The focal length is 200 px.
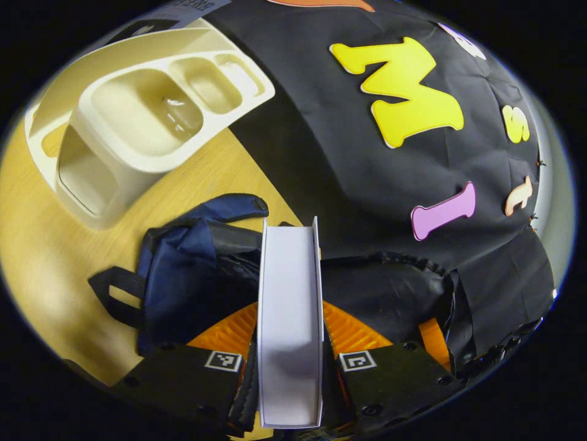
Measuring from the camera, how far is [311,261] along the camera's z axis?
13.0cm

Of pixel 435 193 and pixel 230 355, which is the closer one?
pixel 230 355

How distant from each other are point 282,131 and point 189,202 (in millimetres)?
287

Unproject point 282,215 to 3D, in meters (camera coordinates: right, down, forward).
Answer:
(-0.033, -0.015, 0.562)

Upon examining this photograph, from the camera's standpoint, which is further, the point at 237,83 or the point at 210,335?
the point at 237,83

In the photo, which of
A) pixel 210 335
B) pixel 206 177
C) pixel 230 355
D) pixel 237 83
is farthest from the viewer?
pixel 206 177

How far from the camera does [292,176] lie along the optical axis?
20.43 inches

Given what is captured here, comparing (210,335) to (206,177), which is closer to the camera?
(210,335)

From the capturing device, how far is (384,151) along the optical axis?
1.437 feet

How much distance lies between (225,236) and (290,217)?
354 millimetres

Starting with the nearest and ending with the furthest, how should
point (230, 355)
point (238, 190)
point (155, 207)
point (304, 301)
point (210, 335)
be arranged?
point (230, 355), point (210, 335), point (304, 301), point (155, 207), point (238, 190)

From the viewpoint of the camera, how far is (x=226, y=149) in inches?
15.82

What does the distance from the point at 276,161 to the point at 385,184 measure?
30.9 centimetres

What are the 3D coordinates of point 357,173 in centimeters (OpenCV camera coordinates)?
(16.9, -14.1, 48.2)

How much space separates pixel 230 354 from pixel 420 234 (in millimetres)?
660

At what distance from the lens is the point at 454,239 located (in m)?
0.530

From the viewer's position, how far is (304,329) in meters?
0.096

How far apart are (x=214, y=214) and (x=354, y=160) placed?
368 millimetres

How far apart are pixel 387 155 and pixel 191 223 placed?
48.1 cm

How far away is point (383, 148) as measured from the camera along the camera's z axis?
1.421ft

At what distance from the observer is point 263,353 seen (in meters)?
0.084

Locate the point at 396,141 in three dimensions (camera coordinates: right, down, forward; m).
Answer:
(0.268, -0.235, 0.416)

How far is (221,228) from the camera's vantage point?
0.257m
